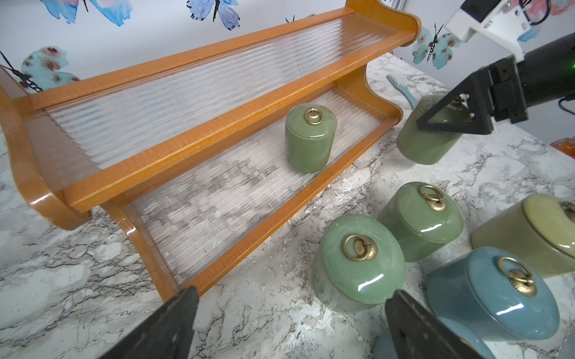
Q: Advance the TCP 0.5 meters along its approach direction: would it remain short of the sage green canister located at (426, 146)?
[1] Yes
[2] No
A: [2] No
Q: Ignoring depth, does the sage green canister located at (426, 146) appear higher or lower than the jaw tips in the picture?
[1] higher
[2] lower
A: [1] higher
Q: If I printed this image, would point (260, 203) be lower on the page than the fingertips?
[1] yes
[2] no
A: [2] no
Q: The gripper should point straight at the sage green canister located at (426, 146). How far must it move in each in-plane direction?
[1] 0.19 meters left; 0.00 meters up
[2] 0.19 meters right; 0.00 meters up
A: [2] 0.19 meters right; 0.00 meters up
